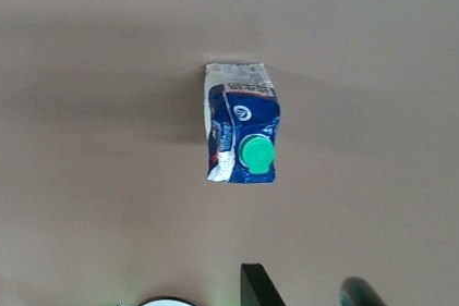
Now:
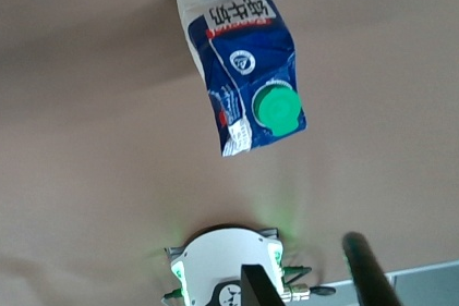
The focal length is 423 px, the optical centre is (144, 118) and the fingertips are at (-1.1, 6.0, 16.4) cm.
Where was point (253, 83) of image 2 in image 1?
[245, 127]
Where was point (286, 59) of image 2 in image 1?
[272, 119]
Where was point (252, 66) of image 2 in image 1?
[247, 118]
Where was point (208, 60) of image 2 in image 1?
[218, 105]
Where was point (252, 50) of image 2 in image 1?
[251, 108]
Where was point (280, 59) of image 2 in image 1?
[268, 118]
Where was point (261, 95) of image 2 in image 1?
[248, 139]
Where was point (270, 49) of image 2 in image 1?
[263, 111]
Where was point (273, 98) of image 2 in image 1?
[255, 144]
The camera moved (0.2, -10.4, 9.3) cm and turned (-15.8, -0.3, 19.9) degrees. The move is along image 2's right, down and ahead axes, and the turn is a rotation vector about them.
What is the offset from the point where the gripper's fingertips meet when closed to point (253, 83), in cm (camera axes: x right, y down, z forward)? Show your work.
Match in image 1: (245, 127)
Lens distortion: small
Without the rotation = (245, 127) rotated by (15.8, 0.3, -19.9) degrees = (228, -27)
Disparity in y = -27 - 83 = -110 px
Pixels from centre = -27 - 118 = -145 px
Depth = (focal length * move down - pixels from centre * move ahead) / disparity = (423 * (-10.4) - (-145) * 9.3) / (-110) = (-4399.2 - (-1348.5)) / (-110) = -3050.7 / (-110) = 27.7 cm
Right of the camera = (x - centre x) * depth / focal length = (253 - 144) * 27.7 / 423 = 7.1 cm
Down from the camera = (y - centre y) * depth / focal length = (83 - 118) * 27.7 / 423 = -2.3 cm
Offset = (right, down, depth) - fingertips = (7.1, -2.3, 27.7) - (-1.1, 6.0, 16.4) = (8.2, -8.3, 11.3) cm
Between the fingers? no
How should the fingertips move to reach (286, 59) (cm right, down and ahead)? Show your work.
Match in image 1: (272, 119)
Lens distortion: small
Without the rotation = (272, 119) rotated by (15.8, 0.3, -19.9) degrees = (253, -46)
Disparity in y = -46 - 59 = -105 px
Pixels from centre = -46 - 118 = -164 px
Depth = (focal length * move down - pixels from centre * move ahead) / disparity = (423 * (-10.4) - (-164) * 9.3) / (-105) = (-4399.2 - (-1525.2)) / (-105) = -2874 / (-105) = 27.4 cm
Right of the camera = (x - centre x) * depth / focal length = (286 - 144) * 27.4 / 423 = 9.2 cm
Down from the camera = (y - centre y) * depth / focal length = (59 - 118) * 27.4 / 423 = -3.8 cm
Offset = (right, down, depth) - fingertips = (9.2, -3.8, 27.4) - (-1.1, 6.0, 16.4) = (10.3, -9.8, 11.0) cm
Between the fingers? no
